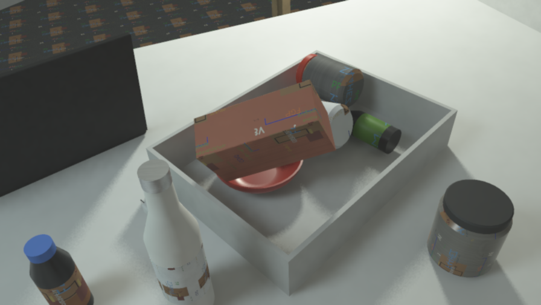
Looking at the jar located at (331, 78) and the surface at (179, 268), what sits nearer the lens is the surface at (179, 268).
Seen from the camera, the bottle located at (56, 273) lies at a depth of 508mm.
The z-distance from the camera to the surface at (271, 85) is 834mm.
